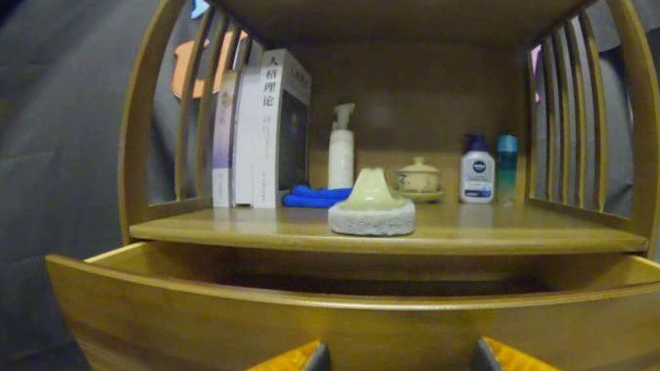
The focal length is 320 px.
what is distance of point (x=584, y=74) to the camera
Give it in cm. 32.8 cm
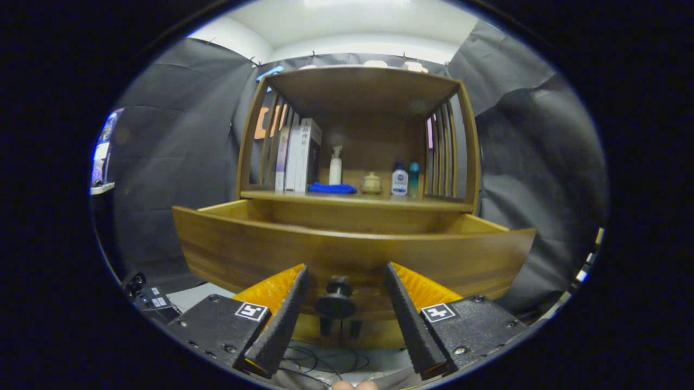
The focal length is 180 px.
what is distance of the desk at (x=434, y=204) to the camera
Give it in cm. 34.6 cm
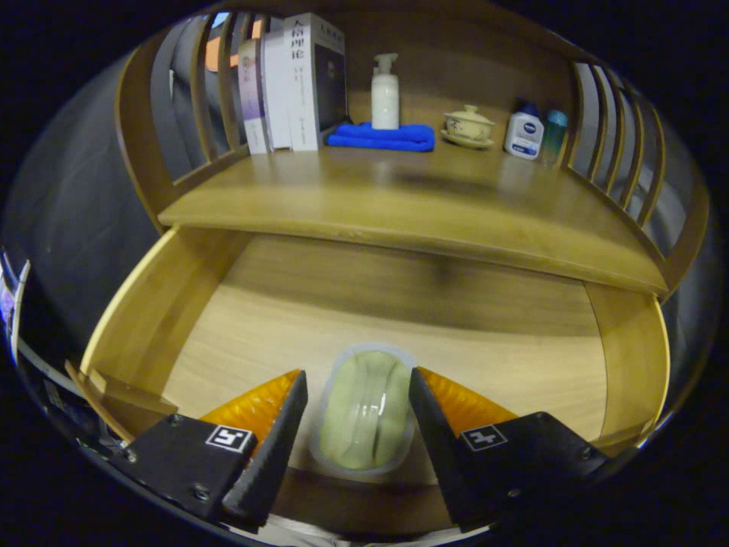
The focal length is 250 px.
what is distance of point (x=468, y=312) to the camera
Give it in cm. 23.8 cm
